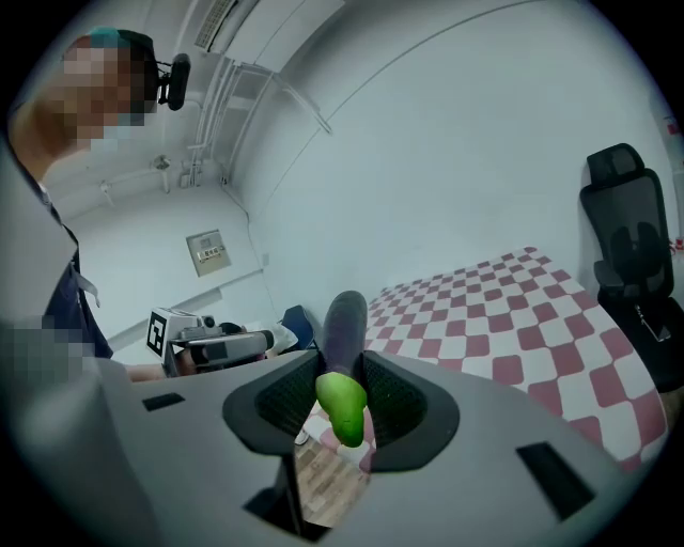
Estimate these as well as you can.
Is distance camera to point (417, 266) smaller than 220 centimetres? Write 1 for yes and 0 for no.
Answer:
1
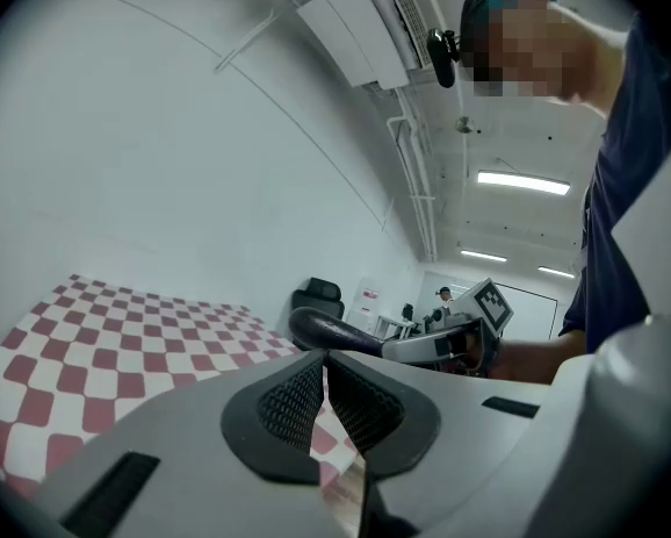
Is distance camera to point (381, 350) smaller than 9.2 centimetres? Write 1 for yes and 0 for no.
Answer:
0
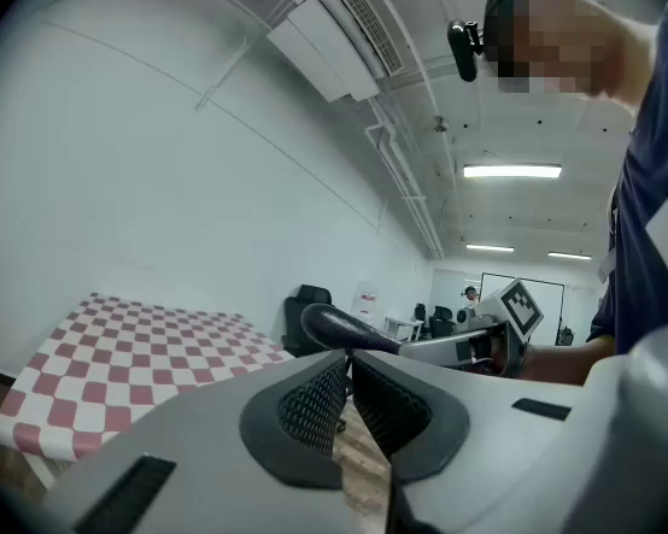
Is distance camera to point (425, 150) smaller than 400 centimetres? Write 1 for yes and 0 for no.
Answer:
1
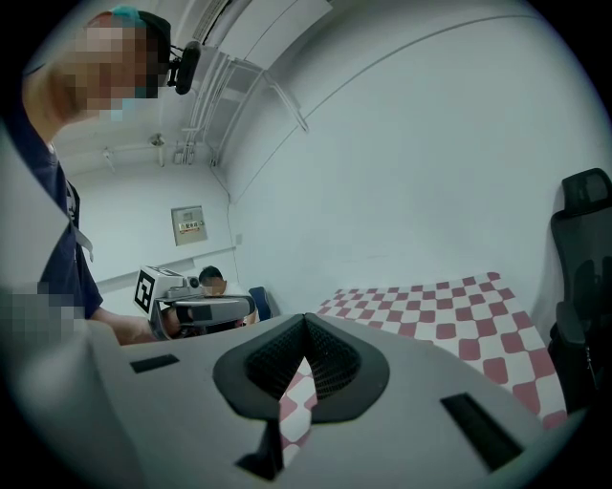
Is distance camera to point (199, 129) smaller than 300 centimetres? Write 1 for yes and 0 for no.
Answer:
1
